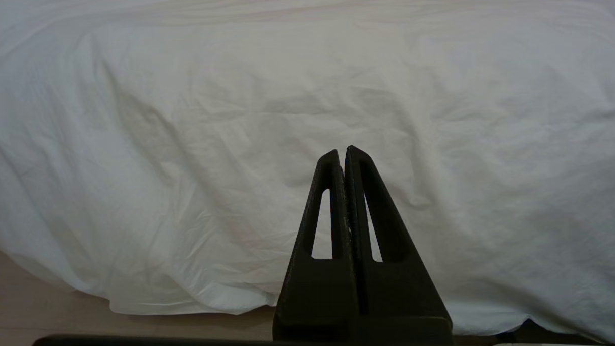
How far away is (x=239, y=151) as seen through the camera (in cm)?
43.6

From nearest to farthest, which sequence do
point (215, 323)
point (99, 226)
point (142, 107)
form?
1. point (142, 107)
2. point (99, 226)
3. point (215, 323)

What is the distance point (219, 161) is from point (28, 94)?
0.315m

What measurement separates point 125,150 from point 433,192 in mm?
430

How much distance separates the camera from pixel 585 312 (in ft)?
1.564

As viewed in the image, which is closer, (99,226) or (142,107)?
(142,107)

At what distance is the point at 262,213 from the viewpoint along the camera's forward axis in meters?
0.441

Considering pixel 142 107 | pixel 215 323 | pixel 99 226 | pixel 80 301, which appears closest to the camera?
pixel 142 107

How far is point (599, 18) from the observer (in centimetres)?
45.5

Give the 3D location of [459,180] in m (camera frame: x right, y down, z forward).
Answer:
(0.191, 0.009, 0.409)

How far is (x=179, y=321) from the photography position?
0.767 metres

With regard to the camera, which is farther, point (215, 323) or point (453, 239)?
point (215, 323)

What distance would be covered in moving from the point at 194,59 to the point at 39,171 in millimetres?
294

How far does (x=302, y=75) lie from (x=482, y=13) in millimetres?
281

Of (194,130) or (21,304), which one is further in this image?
(21,304)

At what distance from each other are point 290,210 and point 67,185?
0.338 m

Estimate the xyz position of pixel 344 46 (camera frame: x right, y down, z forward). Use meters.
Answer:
(0.051, -0.169, 0.442)

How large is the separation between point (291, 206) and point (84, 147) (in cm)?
31.5

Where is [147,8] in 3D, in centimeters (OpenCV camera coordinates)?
(-28.2, -28.9, 58.4)

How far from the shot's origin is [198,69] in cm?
45.0

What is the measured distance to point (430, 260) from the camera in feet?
1.476

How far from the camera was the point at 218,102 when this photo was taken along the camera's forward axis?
438mm

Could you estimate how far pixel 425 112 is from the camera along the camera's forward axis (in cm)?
40.9
